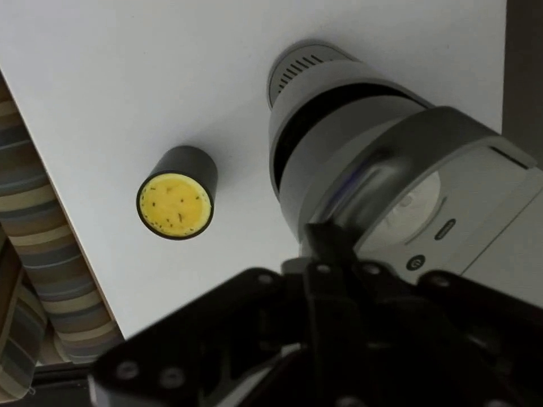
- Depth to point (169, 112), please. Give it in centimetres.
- 53.0cm
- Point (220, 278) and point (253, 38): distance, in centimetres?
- 35.4cm
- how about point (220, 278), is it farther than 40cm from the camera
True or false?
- true
